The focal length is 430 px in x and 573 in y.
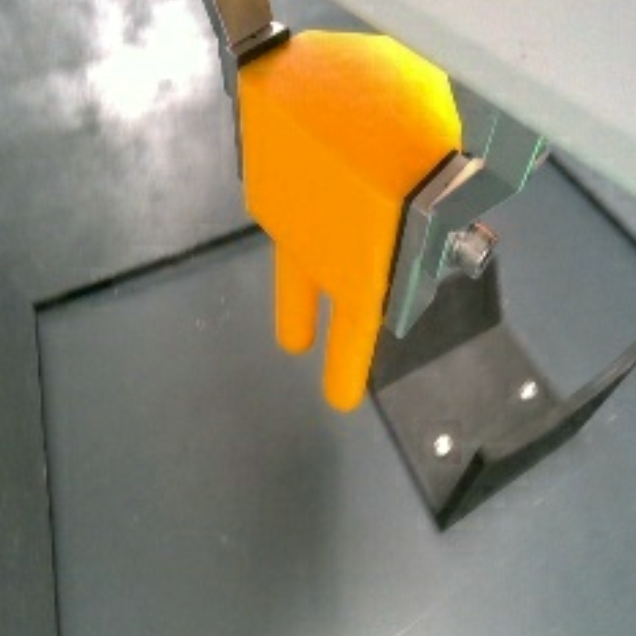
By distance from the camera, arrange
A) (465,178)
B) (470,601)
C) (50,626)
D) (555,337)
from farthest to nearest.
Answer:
(555,337) > (470,601) > (50,626) > (465,178)

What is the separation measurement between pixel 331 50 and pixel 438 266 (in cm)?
7.1

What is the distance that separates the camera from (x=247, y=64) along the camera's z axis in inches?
5.28

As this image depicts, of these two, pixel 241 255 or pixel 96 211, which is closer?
pixel 96 211

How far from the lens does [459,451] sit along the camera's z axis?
0.914 feet

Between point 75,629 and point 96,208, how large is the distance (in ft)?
0.696

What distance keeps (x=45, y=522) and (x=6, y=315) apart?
0.378 ft

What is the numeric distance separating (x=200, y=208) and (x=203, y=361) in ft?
0.330

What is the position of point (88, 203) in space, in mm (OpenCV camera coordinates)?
(-172, -65, 312)

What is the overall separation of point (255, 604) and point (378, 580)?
2.72 inches

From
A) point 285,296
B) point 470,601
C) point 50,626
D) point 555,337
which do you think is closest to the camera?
point 285,296

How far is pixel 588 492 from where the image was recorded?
28.1cm

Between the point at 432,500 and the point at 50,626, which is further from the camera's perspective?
the point at 432,500

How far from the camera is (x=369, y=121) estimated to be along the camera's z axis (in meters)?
0.124

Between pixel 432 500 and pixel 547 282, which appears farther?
pixel 547 282

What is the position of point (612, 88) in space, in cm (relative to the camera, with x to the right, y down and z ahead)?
(3.9, -2.3, 5.8)

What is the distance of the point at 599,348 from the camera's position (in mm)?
341

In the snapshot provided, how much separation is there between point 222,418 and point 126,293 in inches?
4.53

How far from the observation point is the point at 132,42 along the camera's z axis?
31.9 cm

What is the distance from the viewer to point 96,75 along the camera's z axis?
0.311m

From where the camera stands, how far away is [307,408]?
0.957ft

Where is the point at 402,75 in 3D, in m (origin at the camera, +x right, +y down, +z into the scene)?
(0.027, -0.059, 0.139)

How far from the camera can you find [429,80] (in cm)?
14.0
